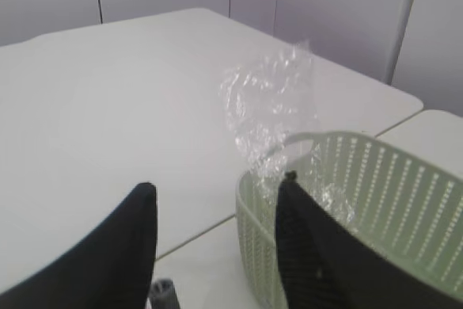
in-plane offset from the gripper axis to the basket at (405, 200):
16 centimetres to the right, 11 centimetres down
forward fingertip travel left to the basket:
18 centimetres
